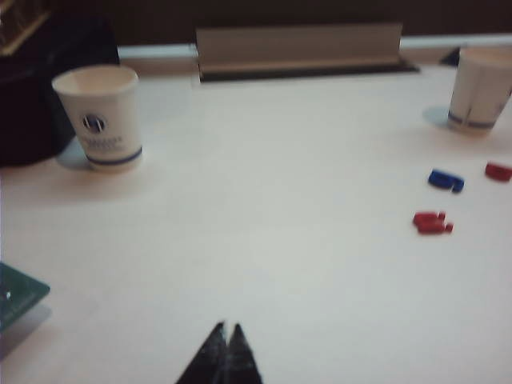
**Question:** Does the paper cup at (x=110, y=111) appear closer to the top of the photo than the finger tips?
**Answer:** yes

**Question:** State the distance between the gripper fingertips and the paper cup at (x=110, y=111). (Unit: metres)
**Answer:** 0.286

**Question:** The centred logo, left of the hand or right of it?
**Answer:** left

